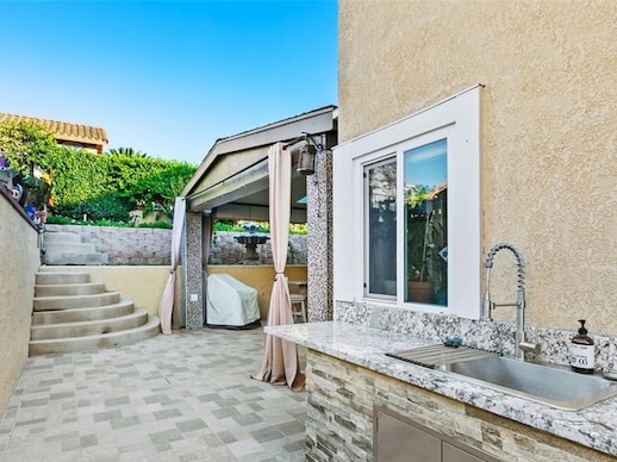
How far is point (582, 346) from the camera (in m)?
1.682
